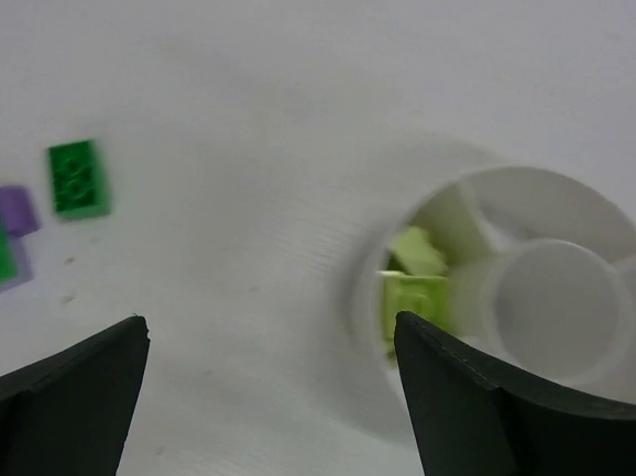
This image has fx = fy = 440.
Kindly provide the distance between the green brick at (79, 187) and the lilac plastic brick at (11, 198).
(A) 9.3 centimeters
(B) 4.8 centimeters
(B) 4.8 centimeters
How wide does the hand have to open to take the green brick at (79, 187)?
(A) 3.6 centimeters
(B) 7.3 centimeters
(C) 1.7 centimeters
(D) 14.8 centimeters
(A) 3.6 centimeters
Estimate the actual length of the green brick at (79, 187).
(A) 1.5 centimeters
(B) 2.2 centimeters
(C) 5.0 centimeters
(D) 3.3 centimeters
(C) 5.0 centimeters
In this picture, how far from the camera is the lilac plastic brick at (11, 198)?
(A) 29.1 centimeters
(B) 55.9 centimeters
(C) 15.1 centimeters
(A) 29.1 centimeters
